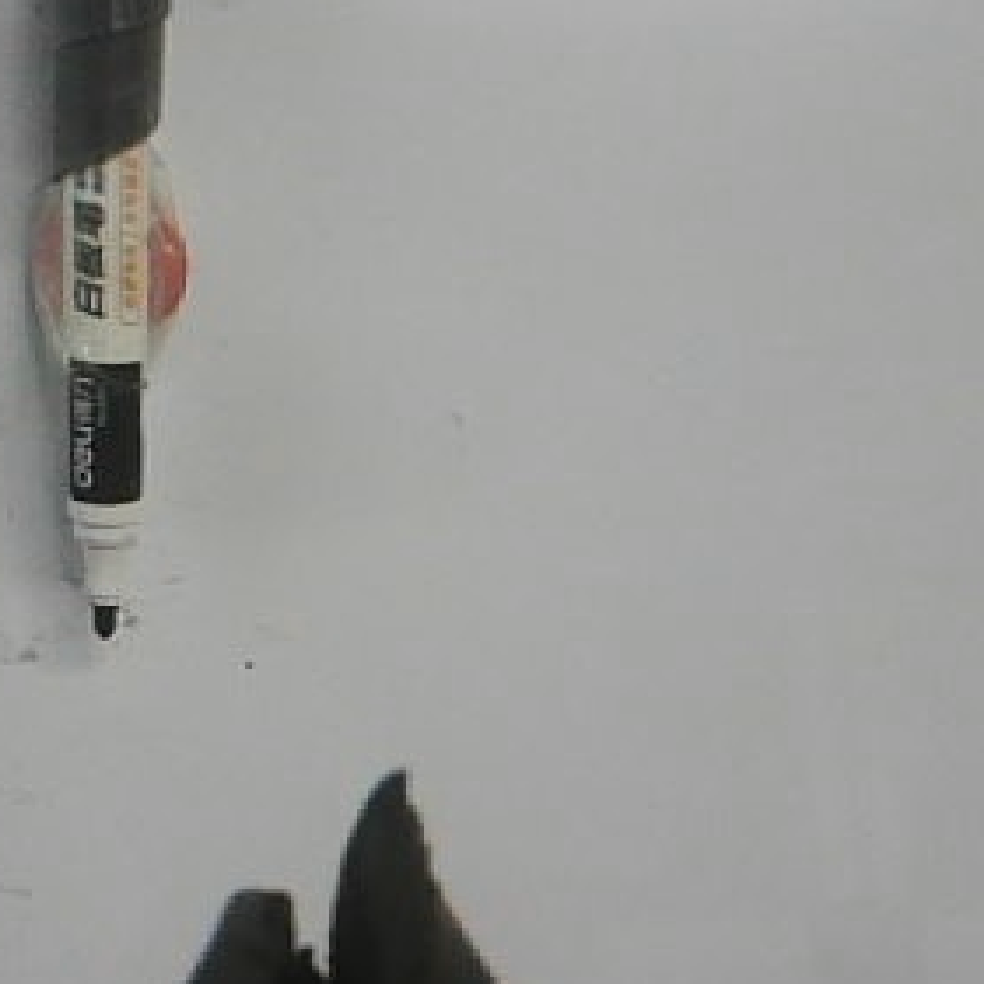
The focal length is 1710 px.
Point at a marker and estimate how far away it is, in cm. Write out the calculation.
Position in the image: (110, 243)
Opposite edges: (36, 262), (183, 262)
Apparent span = 183 - 36 = 147 px
Actual span ≈ 2.7 cm
Distance from the camera = focal length * actual span / apparent span = 1710 * 2.7 / 147 = 31.4 cm
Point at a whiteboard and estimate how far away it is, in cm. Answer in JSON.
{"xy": [824, 432], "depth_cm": 36.1}
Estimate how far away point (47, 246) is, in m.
0.321
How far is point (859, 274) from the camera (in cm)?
34.9
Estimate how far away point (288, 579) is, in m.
0.364
